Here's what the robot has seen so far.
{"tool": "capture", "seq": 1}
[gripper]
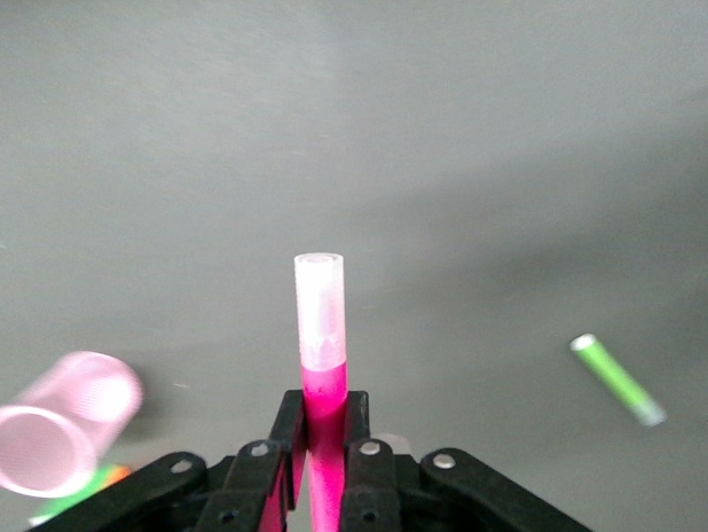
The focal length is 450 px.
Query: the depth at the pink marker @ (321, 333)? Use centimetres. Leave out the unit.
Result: 14.2
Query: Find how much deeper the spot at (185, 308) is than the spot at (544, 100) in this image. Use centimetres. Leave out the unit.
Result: 6.0
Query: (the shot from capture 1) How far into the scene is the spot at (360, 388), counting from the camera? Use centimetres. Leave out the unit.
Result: 45.3
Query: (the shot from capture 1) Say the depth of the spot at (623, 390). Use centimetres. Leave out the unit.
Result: 43.9
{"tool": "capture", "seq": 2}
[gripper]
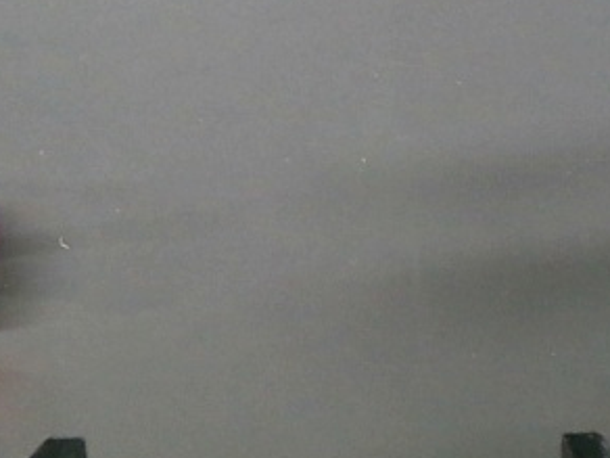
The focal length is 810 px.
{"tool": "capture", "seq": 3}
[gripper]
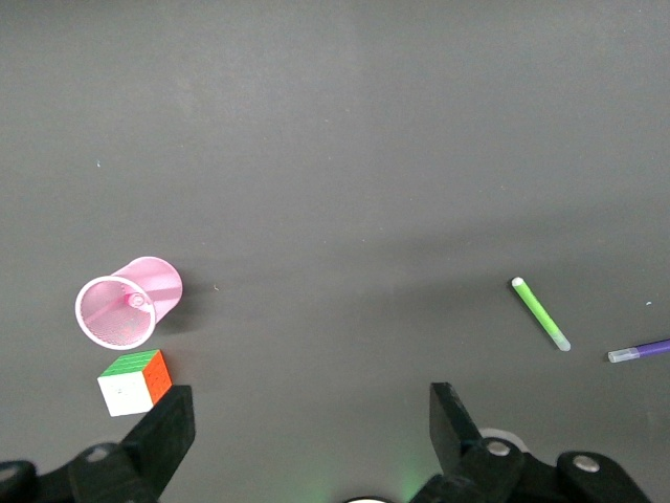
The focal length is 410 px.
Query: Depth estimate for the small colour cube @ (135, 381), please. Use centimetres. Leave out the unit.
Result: 51.7
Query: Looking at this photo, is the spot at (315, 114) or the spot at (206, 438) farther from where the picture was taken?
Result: spot at (206, 438)
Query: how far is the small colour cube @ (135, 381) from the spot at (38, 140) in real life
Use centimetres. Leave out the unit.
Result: 32.3
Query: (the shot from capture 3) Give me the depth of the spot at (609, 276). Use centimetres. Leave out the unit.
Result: 54.1
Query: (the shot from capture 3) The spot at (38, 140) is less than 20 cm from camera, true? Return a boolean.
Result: False
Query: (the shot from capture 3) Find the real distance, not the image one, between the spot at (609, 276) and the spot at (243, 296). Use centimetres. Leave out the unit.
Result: 49.5
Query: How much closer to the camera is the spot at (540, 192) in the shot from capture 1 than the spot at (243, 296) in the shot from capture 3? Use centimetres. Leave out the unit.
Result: 16.0
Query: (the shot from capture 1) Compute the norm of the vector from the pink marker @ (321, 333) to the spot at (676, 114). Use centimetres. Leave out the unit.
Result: 39.1
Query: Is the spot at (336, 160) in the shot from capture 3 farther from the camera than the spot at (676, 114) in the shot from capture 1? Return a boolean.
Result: True
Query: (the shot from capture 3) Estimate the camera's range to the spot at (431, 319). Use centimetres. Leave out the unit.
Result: 55.9
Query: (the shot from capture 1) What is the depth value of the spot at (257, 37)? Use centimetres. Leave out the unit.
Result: 35.4
